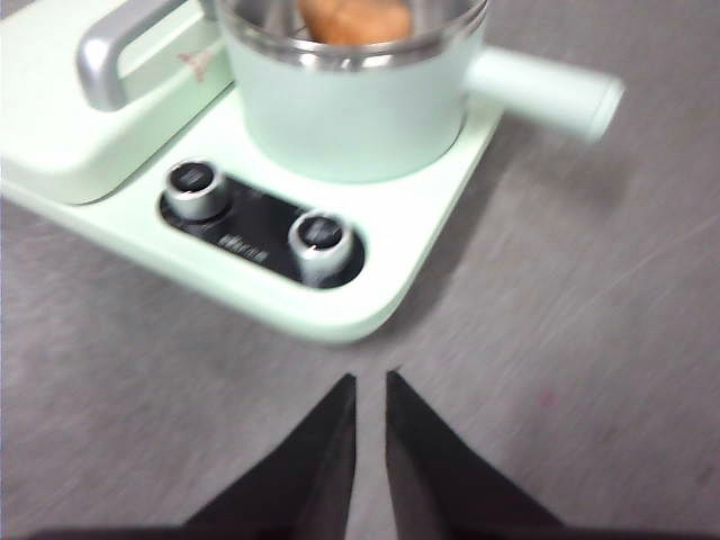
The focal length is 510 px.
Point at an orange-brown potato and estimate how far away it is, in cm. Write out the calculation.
Location: (335, 21)
Opposite edges: (306, 22), (411, 22)
Size in the image = 411 - 306 = 105 px
Real size ≈ 6.5 cm
Distance from the camera = focal length · real size / size in the image = 510 · 6.5 / 105 = 31.6 cm
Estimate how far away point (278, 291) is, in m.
0.277
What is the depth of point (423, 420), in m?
0.095
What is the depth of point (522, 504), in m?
0.070
